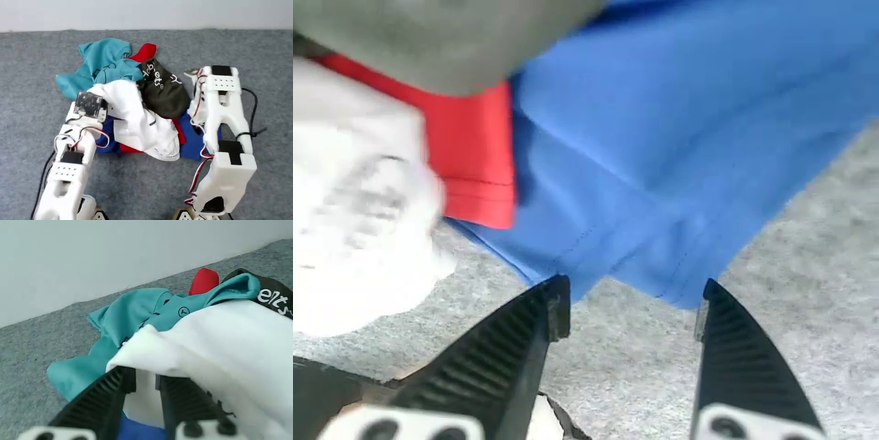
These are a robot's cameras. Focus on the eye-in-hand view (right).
Q: Work out how far the red shirt near x=468, y=156 is from the camera's viewpoint. Give it in cm.
A: 13.6
Q: I'm checking: pixel x=768, y=352 further than 22 cm from the camera? Answer yes or no.
A: no
Q: I'd like the distance from the camera to the blue shirt near x=678, y=138. Give it in cm.
A: 13.9
